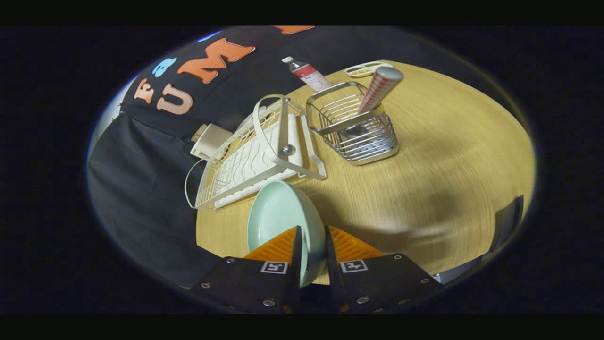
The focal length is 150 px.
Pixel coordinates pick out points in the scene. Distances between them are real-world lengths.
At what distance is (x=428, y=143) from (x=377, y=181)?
0.11m

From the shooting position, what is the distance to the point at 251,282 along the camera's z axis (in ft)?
0.20

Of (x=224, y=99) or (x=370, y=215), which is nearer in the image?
(x=370, y=215)

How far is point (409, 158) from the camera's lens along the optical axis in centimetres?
18.0

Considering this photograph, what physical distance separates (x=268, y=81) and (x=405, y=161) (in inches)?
26.22

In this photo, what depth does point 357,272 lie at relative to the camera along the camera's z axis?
0.07 meters

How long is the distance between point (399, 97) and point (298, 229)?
0.32 m

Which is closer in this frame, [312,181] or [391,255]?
[391,255]

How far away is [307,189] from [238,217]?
241mm

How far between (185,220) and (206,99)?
787 millimetres

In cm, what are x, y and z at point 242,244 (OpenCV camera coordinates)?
(-16.6, 15.3, 34.3)

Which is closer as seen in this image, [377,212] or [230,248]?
[377,212]

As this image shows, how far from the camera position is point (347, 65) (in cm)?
44.9

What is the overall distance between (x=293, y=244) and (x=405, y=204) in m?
0.15

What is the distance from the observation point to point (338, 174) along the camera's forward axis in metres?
0.25

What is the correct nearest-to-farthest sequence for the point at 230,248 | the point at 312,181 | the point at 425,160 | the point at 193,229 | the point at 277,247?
the point at 277,247, the point at 425,160, the point at 312,181, the point at 230,248, the point at 193,229

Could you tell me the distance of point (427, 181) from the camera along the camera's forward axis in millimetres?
152

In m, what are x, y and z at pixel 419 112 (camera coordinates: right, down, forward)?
(0.214, -0.140, 0.186)

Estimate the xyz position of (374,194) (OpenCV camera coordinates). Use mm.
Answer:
(100, 13, 201)

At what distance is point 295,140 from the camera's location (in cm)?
32.9

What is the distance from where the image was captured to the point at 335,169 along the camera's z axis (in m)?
0.26

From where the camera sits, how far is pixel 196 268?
0.64 meters

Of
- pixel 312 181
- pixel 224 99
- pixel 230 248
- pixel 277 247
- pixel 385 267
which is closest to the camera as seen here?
pixel 385 267
